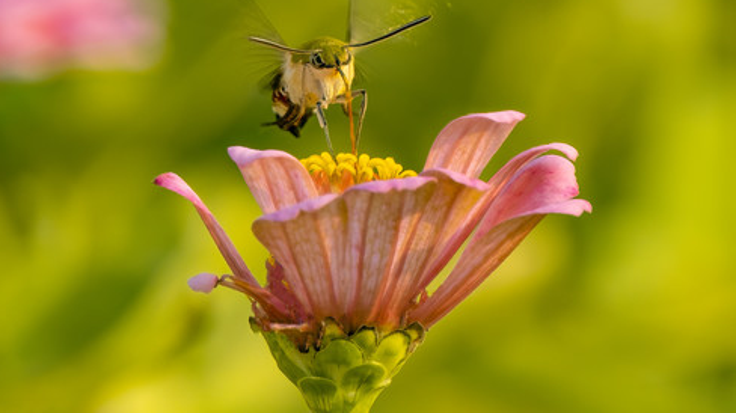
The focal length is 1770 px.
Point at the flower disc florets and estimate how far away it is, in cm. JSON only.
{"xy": [350, 171], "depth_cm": 21.4}
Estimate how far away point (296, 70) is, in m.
0.220
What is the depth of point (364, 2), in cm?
22.7
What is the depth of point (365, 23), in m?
0.227
